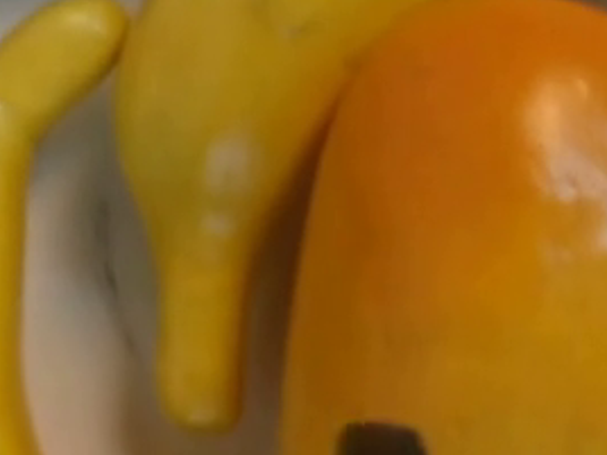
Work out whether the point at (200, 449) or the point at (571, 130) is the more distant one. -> The point at (200, 449)
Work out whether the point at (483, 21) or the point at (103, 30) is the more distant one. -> The point at (103, 30)
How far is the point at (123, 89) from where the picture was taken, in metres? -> 0.181 m
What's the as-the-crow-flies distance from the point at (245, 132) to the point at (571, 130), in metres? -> 0.044 m
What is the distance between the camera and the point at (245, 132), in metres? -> 0.175 m
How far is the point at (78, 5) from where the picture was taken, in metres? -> 0.186 m
